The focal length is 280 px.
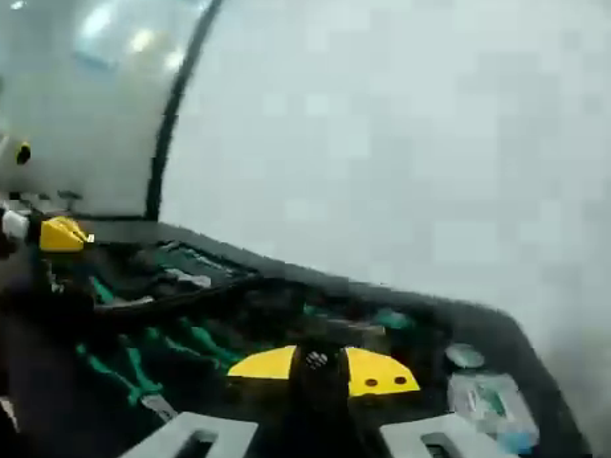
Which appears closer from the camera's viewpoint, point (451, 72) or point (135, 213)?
point (451, 72)

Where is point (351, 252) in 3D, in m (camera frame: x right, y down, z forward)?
(0.114, 0.058, 0.684)

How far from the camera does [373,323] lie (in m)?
0.346

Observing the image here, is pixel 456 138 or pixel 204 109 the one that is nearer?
pixel 456 138

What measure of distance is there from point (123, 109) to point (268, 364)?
1110 millimetres

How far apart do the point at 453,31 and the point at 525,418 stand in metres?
0.824

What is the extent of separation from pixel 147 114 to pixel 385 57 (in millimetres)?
894

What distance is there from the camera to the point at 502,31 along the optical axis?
0.458 m

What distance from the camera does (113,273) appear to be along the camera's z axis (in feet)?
1.122

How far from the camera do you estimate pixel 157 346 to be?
21.4 cm

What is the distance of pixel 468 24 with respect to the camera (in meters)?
0.504

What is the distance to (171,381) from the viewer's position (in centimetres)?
17.5

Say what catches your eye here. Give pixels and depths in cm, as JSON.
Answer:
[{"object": "open black toolbox", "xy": [301, 315], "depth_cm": 34.9}]

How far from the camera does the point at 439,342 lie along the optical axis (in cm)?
31.1

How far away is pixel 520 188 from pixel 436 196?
8.10 inches

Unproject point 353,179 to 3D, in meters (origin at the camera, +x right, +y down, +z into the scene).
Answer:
(0.117, -0.123, 0.677)

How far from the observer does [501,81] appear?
485 millimetres
